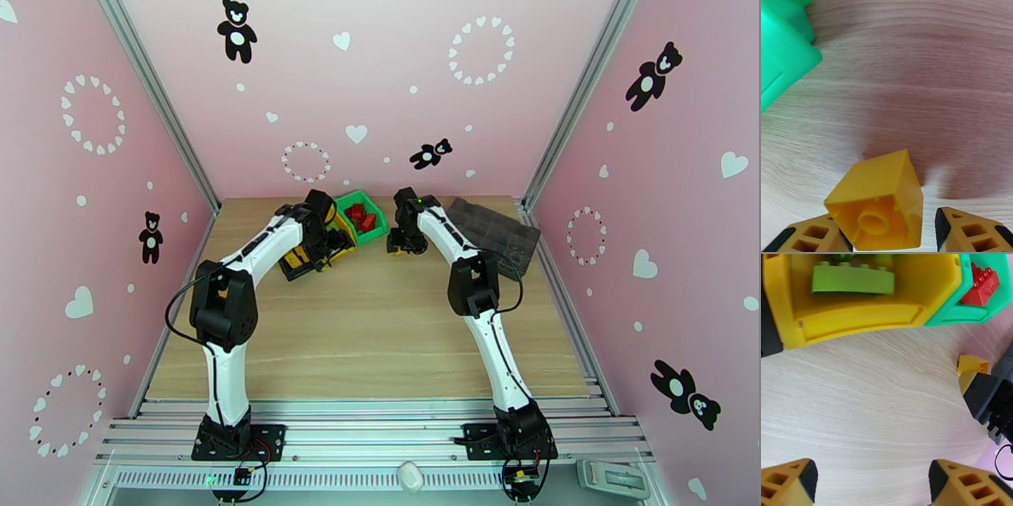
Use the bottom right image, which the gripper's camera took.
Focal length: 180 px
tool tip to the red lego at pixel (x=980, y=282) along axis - 10 centimetres
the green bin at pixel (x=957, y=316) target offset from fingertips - 9 centimetres right; 7 centimetres up; 11 centimetres forward
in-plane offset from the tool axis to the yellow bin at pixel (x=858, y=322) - 1 centimetre left; 7 centimetres up
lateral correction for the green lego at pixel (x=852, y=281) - left
